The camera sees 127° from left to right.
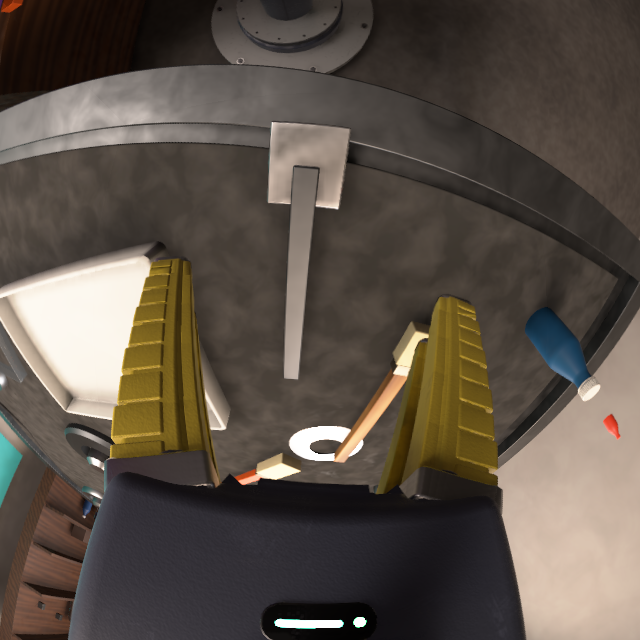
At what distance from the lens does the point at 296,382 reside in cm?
43.3

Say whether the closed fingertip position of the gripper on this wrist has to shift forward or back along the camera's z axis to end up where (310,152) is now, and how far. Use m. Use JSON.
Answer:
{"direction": "forward", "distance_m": 0.078}

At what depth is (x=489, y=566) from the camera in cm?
3.6

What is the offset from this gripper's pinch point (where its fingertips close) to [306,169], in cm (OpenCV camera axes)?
(-0.8, -12.6, 8.3)

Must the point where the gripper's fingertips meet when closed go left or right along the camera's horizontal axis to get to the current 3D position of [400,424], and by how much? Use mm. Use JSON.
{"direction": "right", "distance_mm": 37}

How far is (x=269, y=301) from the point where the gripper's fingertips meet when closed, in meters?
0.209

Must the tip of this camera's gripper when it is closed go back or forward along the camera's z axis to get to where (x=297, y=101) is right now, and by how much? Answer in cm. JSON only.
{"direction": "forward", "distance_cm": 5.1}

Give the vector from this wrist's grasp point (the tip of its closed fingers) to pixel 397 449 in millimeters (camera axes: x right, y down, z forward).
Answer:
(33, 54, -49)

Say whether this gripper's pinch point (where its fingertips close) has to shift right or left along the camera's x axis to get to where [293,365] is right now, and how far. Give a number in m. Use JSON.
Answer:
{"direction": "left", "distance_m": 0.034}

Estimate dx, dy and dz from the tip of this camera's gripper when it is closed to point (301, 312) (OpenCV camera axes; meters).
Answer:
(-0.018, -0.003, 0.193)

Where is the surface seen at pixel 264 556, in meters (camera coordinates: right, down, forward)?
(-0.009, 0.040, 0.037)

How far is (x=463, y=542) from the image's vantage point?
4.1cm

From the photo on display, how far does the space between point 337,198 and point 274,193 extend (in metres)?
0.059

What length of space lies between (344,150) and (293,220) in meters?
0.082

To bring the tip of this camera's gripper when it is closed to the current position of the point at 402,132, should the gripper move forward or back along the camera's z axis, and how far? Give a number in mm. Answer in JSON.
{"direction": "forward", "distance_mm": 67}

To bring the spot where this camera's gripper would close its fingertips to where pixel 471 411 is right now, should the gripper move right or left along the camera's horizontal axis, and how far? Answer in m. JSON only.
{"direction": "right", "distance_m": 0.049}

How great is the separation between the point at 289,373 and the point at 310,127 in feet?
1.055

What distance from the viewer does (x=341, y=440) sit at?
0.534 m

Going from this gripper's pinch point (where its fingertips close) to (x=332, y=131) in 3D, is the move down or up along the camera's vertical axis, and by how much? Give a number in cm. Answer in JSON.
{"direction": "up", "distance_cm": 15.6}

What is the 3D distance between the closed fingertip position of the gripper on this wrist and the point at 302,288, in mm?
173
